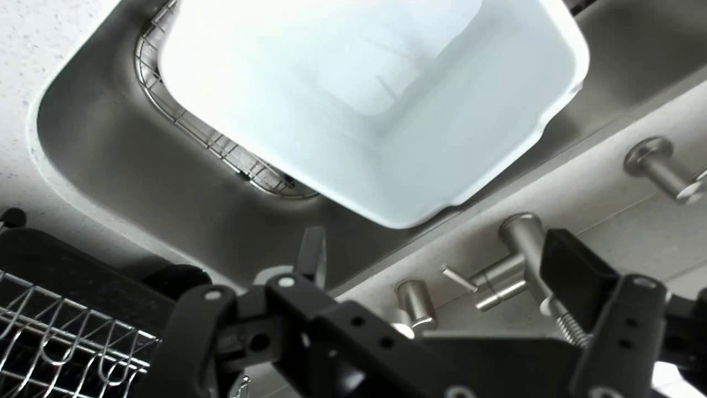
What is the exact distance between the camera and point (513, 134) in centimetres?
48.1

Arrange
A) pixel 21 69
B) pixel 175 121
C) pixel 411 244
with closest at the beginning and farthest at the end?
1. pixel 21 69
2. pixel 411 244
3. pixel 175 121

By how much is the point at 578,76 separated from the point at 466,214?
197 millimetres

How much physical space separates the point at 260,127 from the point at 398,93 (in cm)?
24.6

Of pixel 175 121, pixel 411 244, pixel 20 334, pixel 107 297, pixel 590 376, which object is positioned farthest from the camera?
pixel 175 121

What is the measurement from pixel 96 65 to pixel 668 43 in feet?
2.178

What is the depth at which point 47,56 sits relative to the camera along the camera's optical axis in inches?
13.00

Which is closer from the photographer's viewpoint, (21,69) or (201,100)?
(21,69)

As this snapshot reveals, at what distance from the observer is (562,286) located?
0.474ft

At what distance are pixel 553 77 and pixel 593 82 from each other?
83 mm

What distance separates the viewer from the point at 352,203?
1.674 feet

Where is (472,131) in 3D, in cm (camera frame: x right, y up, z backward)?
(15.2, 9.1, -53.1)

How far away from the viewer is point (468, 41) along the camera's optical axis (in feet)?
1.873

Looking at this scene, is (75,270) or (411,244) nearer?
(75,270)

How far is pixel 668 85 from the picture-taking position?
1.433 ft

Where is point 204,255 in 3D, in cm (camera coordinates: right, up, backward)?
(-20.1, -7.3, -53.6)

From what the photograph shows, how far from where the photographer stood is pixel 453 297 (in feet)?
1.946

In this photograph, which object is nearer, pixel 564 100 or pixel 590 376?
pixel 590 376

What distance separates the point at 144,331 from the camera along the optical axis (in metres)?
0.445

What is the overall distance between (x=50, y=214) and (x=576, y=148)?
58.5cm

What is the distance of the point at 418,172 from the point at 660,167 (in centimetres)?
27.6

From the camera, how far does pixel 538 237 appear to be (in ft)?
1.581

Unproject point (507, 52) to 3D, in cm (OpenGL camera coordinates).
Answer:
(19.5, 19.2, -52.4)
